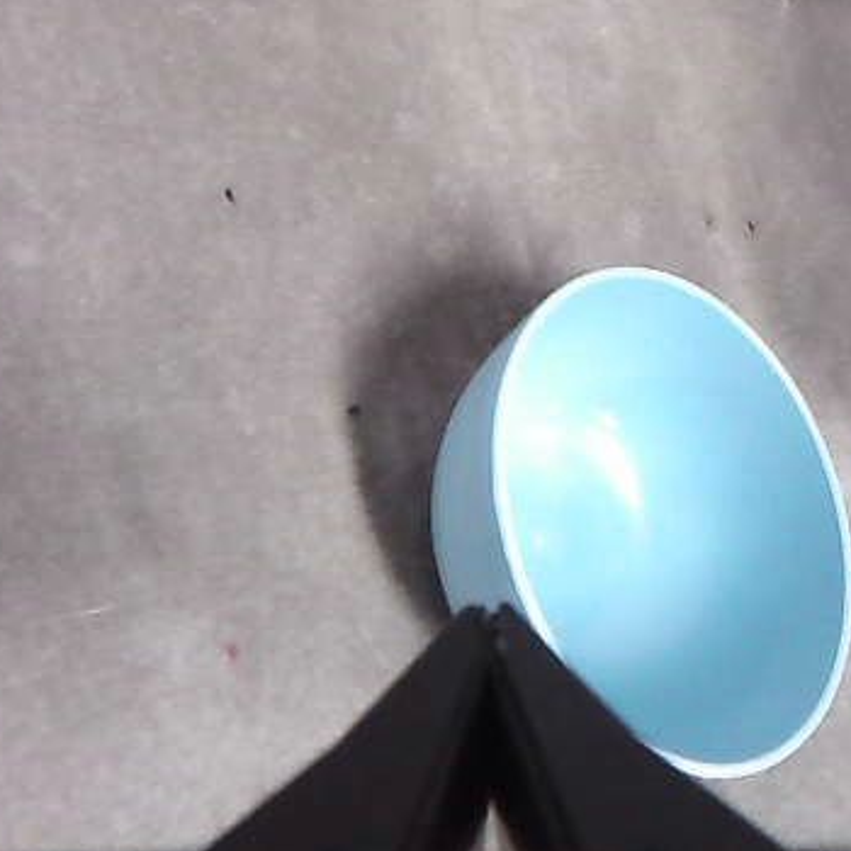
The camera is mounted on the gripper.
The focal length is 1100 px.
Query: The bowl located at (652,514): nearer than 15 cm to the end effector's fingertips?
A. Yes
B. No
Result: B.
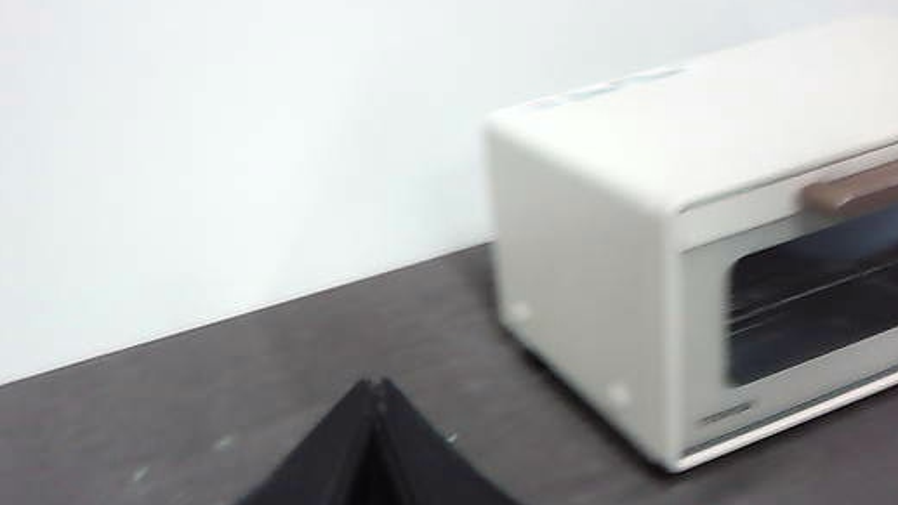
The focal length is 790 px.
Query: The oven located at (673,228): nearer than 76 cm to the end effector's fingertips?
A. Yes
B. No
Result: A.
